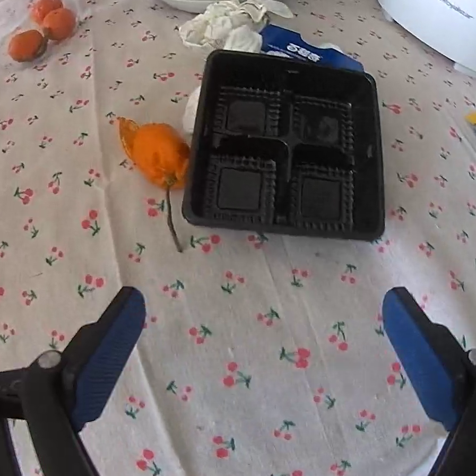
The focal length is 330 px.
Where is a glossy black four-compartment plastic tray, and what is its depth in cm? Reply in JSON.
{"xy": [285, 146], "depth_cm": 19.2}
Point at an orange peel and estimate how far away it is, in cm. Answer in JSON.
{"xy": [157, 154], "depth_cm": 19.1}
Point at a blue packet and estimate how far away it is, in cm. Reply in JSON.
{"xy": [303, 48], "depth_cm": 24.0}
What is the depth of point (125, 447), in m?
0.130
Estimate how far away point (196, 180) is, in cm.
17.7
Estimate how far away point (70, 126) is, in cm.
21.9
